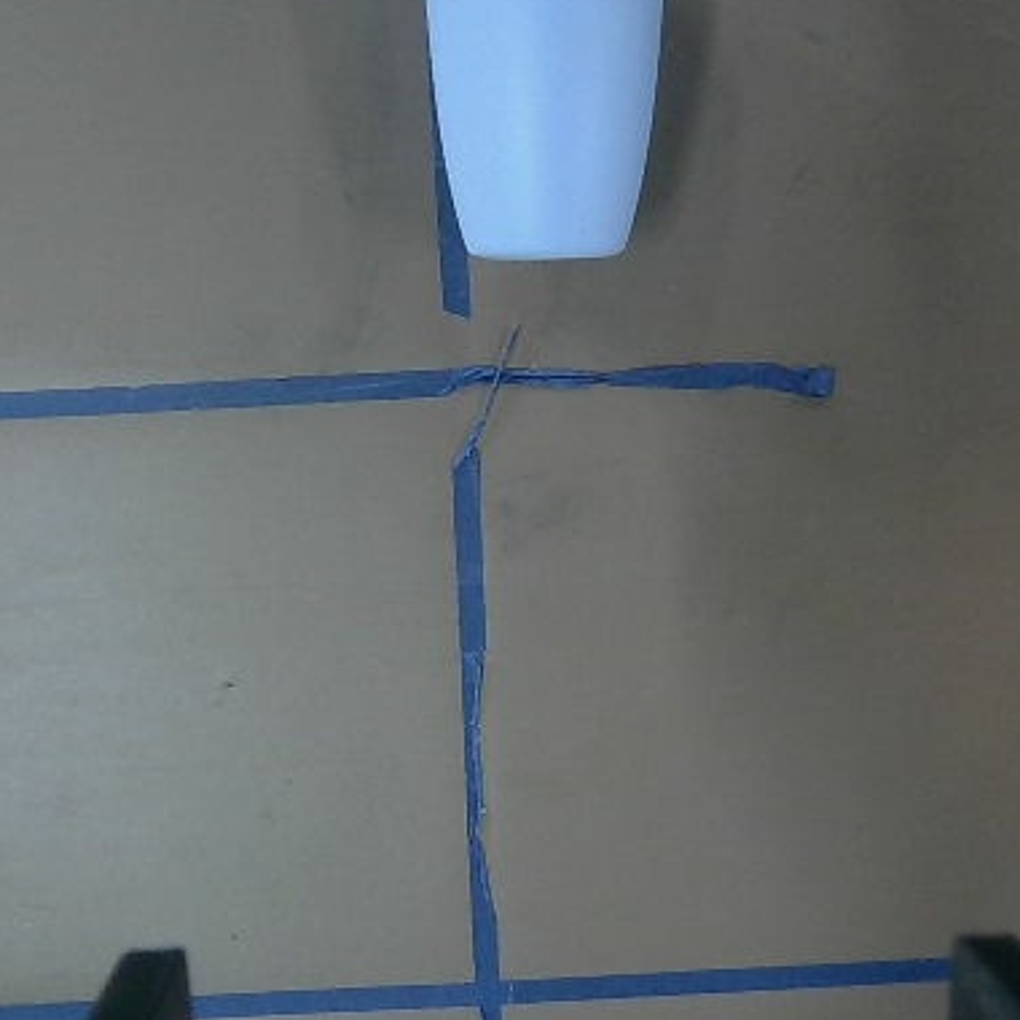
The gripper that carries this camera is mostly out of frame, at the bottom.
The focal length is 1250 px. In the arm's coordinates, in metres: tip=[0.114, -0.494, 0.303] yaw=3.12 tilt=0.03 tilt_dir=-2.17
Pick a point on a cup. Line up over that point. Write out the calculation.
Cup: pixel (546, 60)
Where the gripper would land: (498, 608)
Gap right in the picture ~ 0.017 m
Gap up in the picture ~ 0.180 m
Picture right, in the arm's axes = (cos(yaw), sin(yaw)) = (cos(3.12), sin(3.12)) = (-1.000, 0.022)
Picture up, in the arm's axes = (-sin(yaw), cos(yaw)) = (-0.022, -1.000)
Move = gap right * picture right + gap up * picture up = 0.017 * (-1.000, 0.022) + 0.180 * (-0.022, -1.000) = (-0.021, -0.180) m
Goal = tip + move = (0.114, -0.494) + (-0.021, -0.180) = (0.093, -0.674) m
Length of the move = sqrt((-0.021)**2 + (-0.180)**2) = 0.181 m
Lined up already (within 0.02 m)? 0.181 >= 0.02, so no
